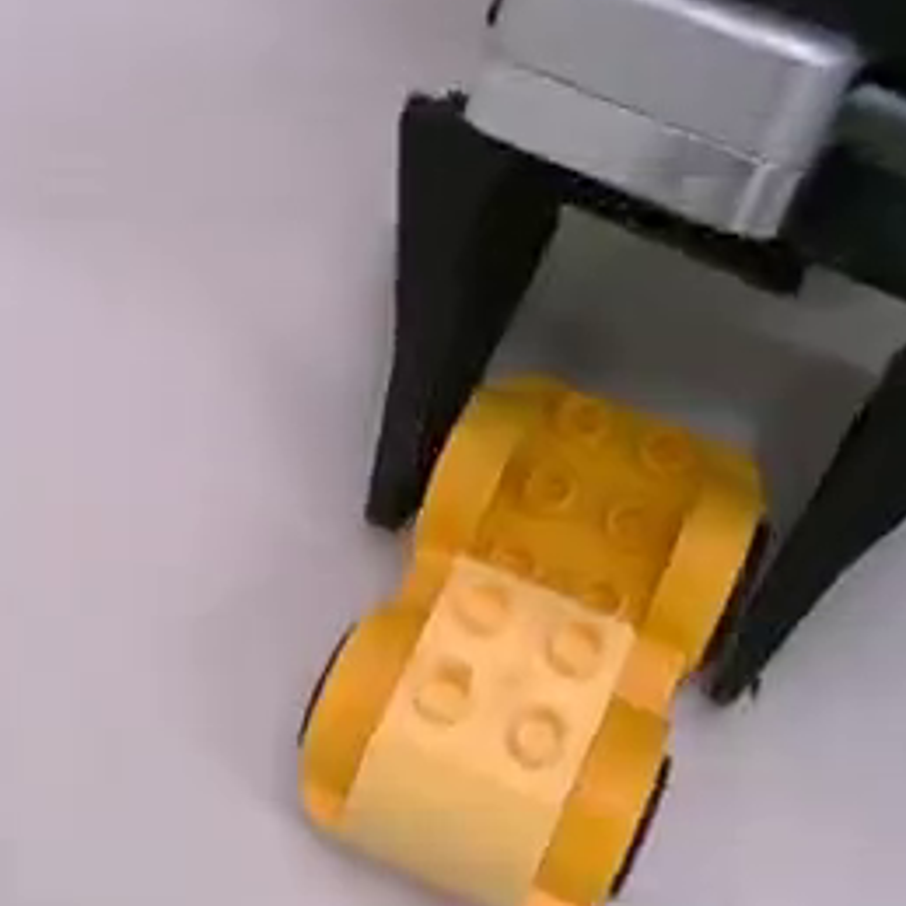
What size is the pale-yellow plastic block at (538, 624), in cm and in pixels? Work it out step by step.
True size ≈ 9.2 cm
Endpoints: (431, 879), (628, 412)
Apparent size = √((628 - 431)² + (879 - 412)²) = 507 px
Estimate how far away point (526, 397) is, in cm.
25.2
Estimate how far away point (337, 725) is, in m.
0.23
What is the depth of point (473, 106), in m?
0.18
